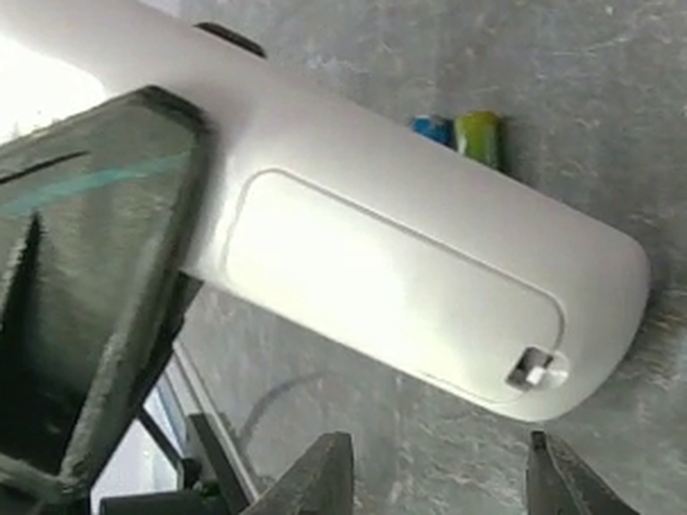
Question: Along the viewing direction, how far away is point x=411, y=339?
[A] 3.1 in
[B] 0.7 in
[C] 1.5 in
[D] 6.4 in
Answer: [D] 6.4 in

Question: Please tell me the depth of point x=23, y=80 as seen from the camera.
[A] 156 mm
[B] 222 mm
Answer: [A] 156 mm

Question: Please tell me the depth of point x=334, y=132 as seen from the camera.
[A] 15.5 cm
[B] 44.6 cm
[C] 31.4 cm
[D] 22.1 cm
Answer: [A] 15.5 cm

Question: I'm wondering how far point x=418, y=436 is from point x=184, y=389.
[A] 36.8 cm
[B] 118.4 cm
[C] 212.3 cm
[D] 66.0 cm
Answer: [A] 36.8 cm

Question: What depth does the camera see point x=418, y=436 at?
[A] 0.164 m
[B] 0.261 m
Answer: [B] 0.261 m

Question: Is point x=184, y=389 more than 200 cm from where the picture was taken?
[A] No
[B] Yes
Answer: [A] No

